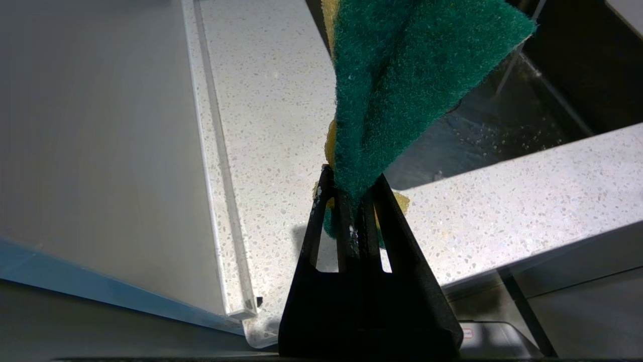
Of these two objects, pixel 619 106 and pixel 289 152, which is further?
pixel 619 106

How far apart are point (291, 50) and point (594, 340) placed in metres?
0.956

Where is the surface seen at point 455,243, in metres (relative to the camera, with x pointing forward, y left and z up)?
(0.320, -0.131, -0.057)

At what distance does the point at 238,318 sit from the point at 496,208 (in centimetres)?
27.2

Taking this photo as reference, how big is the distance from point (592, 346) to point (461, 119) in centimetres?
65.9

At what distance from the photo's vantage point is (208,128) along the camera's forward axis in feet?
1.121

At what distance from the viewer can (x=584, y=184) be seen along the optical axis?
13.83 inches

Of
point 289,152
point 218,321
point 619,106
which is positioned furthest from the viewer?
point 619,106

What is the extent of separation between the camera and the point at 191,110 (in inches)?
12.95

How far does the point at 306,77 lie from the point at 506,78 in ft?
1.720

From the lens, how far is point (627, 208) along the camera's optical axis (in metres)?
0.338

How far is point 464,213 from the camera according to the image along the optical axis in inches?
13.17

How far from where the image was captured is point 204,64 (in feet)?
1.289

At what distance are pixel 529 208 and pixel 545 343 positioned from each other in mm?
851

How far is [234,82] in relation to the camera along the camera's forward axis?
425mm

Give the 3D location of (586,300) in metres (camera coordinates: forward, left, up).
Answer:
(0.776, -0.635, -0.277)

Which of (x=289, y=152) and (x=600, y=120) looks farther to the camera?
(x=600, y=120)

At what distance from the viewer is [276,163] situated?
1.227 feet

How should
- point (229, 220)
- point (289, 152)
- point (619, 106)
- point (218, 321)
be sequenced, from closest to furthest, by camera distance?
1. point (218, 321)
2. point (229, 220)
3. point (289, 152)
4. point (619, 106)

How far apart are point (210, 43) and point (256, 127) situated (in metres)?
0.161

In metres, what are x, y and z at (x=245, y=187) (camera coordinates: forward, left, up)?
(0.361, 0.085, -0.003)

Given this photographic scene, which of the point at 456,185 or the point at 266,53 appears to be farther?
the point at 266,53

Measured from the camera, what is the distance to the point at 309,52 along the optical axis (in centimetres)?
45.4
